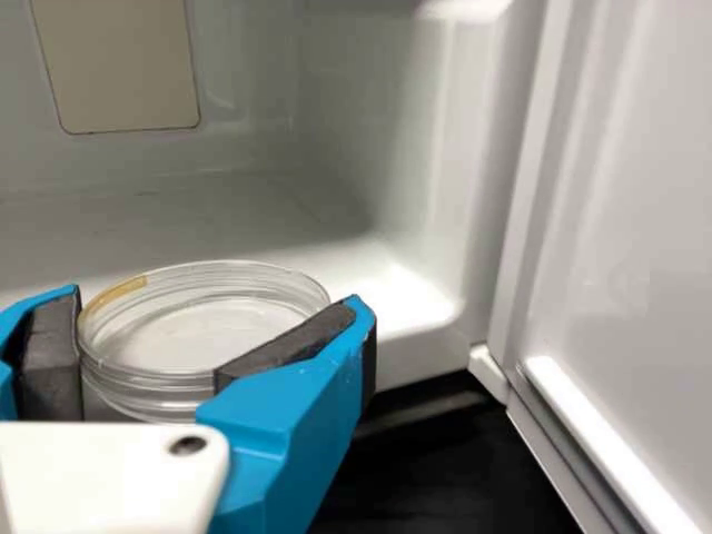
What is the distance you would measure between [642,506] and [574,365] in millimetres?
58

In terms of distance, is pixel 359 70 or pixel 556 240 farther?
pixel 359 70

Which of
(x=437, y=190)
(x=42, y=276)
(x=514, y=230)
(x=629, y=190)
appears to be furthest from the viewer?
(x=42, y=276)

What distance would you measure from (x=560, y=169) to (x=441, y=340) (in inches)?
4.54

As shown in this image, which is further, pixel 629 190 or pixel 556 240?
pixel 556 240

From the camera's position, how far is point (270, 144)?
1.562 feet

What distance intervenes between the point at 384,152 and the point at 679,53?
0.213 meters

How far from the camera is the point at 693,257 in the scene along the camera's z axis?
0.425 feet

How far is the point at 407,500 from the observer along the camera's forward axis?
245 millimetres

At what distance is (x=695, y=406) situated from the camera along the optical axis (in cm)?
13.3

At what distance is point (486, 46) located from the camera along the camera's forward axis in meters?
0.206

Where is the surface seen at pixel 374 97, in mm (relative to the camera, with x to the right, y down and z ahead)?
(15, -109, 329)

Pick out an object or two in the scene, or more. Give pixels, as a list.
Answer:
- white incubator chamber (366, 210)
- clear round petri dish (195, 323)

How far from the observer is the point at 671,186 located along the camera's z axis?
0.441ft

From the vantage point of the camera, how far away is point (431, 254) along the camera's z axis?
28.4 cm

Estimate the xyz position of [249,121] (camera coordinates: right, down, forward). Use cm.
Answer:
(-9.3, -13.1, 46.2)

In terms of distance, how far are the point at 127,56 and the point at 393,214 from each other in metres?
0.260

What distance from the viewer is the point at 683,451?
13.8 cm
